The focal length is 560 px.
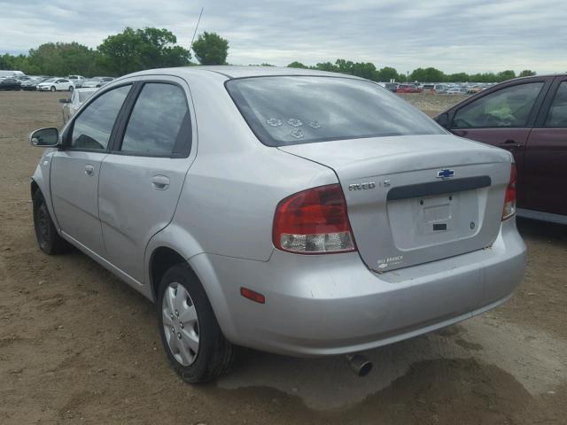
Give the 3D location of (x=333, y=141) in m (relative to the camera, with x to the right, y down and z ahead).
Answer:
(0.25, -0.35, 2.73)

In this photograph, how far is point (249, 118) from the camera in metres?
2.83

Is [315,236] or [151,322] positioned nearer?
[315,236]

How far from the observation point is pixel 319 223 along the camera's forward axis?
235 cm

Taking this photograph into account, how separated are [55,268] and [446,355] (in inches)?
132

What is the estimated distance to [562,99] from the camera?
5.48 metres

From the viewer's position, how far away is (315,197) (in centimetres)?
233

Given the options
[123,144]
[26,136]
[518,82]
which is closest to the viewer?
[123,144]

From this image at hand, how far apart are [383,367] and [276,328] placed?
1058 mm

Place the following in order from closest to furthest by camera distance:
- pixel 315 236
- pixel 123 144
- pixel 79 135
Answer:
pixel 315 236 → pixel 123 144 → pixel 79 135

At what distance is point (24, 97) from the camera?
41.9 m

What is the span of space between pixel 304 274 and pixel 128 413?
3.99 ft

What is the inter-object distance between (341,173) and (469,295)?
936 mm

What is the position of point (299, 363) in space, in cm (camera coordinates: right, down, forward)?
(10, 89, 328)

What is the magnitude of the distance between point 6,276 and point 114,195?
1.88 meters

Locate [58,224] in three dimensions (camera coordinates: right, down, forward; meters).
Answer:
(-1.90, 0.10, 4.69)

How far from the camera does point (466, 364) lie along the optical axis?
10.8 feet

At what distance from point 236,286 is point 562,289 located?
125 inches

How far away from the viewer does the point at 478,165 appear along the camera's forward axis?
9.05ft

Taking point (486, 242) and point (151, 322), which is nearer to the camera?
point (486, 242)

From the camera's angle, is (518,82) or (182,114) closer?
(182,114)

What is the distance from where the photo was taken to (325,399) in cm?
291

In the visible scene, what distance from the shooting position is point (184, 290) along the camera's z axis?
2918 millimetres
